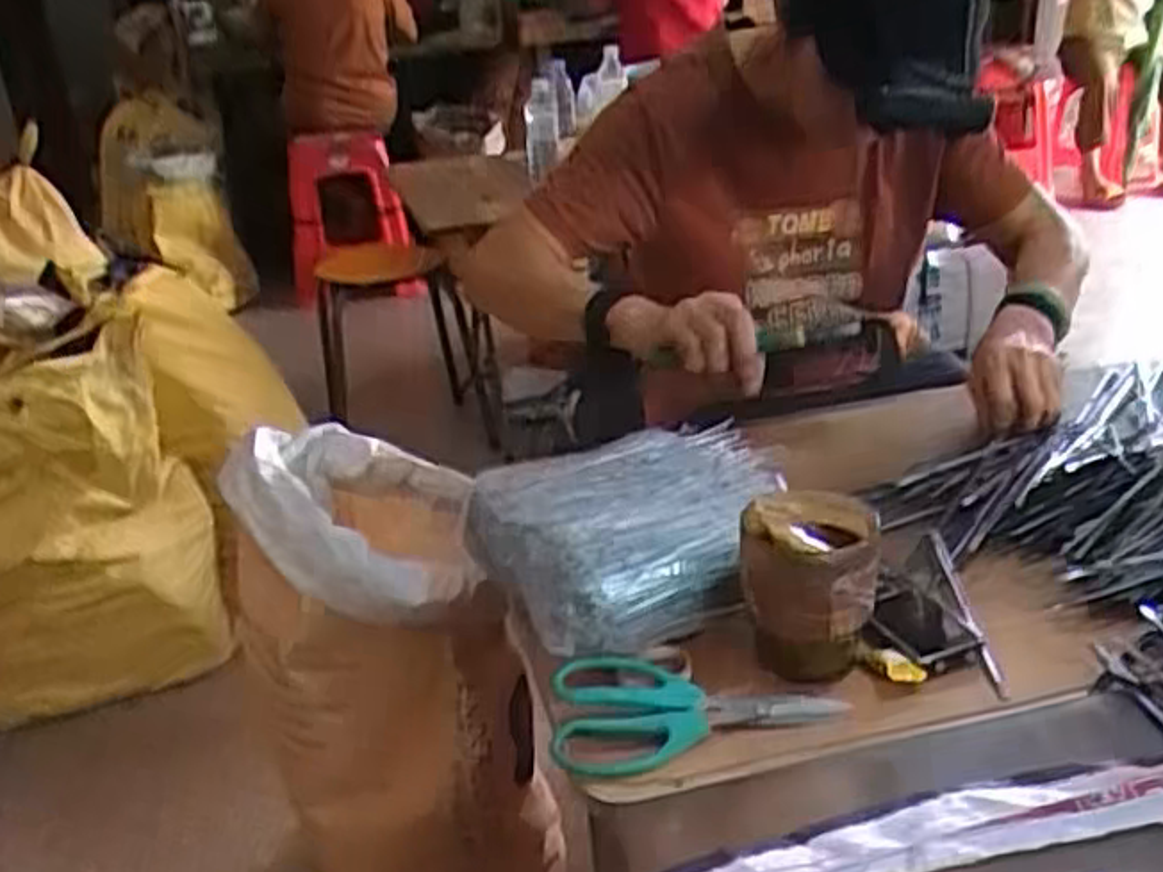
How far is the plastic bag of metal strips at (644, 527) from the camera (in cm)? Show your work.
Edge pixels: (474, 486), (783, 486)
Physical size ≈ 23.2 cm
Size in pixels = 783 - 474 = 309 px
Focal length ≈ 1110 px
Distance from the camera = focal length * physical size / size in pixels = 1110 * 23.2 / 309 = 83.3 cm
